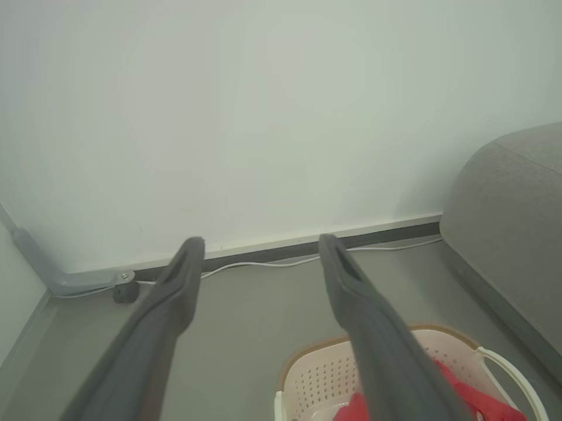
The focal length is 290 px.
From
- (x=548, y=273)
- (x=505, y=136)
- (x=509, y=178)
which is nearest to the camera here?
(x=548, y=273)

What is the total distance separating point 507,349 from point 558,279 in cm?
20.4

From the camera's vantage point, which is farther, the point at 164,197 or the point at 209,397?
the point at 164,197

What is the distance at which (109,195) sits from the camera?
589 mm

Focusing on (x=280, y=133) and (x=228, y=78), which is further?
(x=280, y=133)

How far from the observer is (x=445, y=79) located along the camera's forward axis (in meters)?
0.567

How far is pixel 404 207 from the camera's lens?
76.2cm

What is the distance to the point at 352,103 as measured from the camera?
56.5 centimetres

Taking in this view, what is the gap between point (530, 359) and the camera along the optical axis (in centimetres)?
50.6

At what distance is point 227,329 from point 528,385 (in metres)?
0.487

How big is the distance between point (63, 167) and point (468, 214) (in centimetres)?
78.0

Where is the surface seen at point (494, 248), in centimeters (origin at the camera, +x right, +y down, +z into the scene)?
(36.0, 6.4, 49.6)

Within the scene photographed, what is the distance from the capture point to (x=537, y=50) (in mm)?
559

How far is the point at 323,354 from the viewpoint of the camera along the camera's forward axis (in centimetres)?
41.0

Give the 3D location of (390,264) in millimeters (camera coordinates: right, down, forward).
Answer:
(268, 133, 726)

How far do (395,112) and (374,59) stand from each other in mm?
120

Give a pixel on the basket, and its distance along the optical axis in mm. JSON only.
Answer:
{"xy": [313, 375], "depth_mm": 422}

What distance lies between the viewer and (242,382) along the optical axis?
51.9cm
